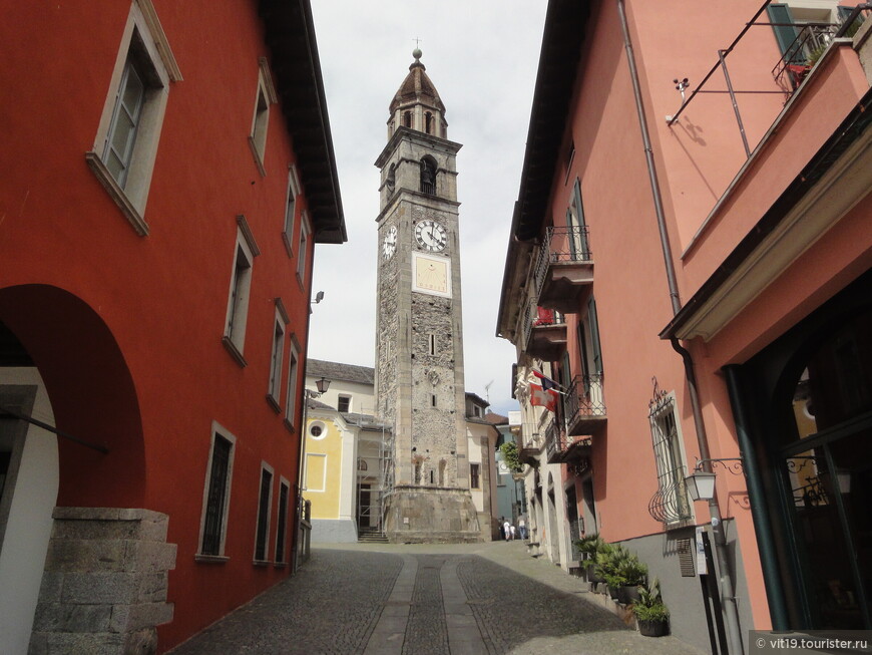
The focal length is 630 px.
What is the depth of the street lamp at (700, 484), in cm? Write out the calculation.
Edges: (685, 484), (715, 484)
Real span ≈ 28.3 cm
Span in pixels = 715 - 685 = 30 px
Depth = focal length · real span / span in pixels = 630 · 28.3 / 30 = 594.3 cm
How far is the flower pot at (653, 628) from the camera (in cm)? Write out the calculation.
Edges: (637, 628), (669, 628)
Real span ≈ 37.9 cm
Span in pixels = 669 - 637 = 32 px
Depth = focal length · real span / span in pixels = 630 · 37.9 / 32 = 746.2 cm
